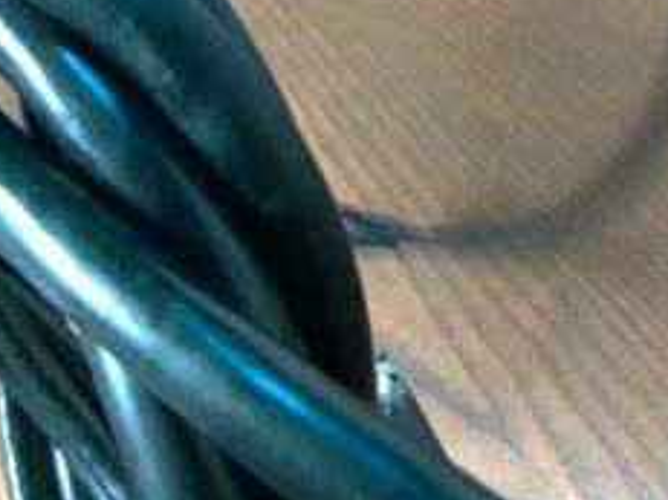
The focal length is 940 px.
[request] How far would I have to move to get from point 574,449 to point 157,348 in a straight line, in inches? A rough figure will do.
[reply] 10 in
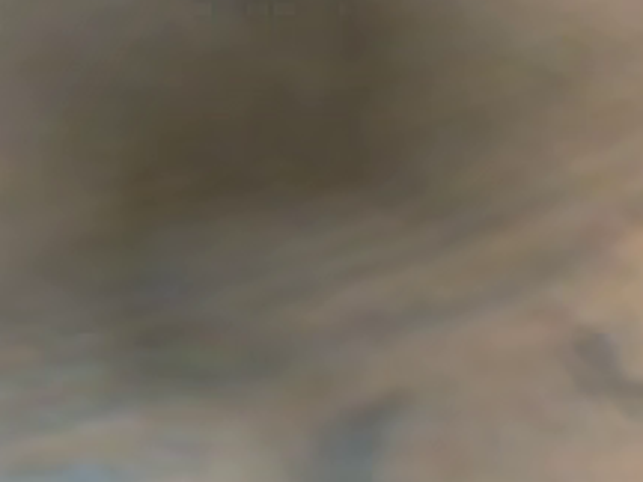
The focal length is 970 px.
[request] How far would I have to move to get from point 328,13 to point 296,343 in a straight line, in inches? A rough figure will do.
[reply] 4 in
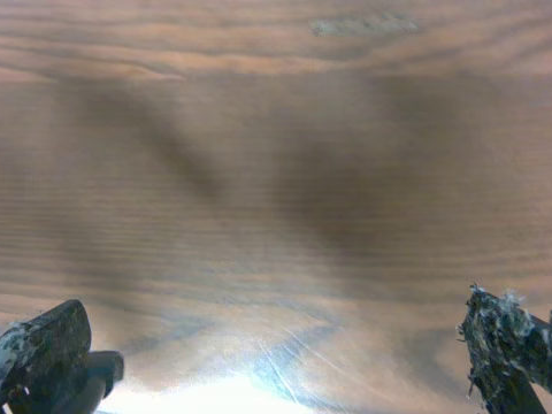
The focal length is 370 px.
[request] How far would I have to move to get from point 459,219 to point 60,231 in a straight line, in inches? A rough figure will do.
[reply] 11 in
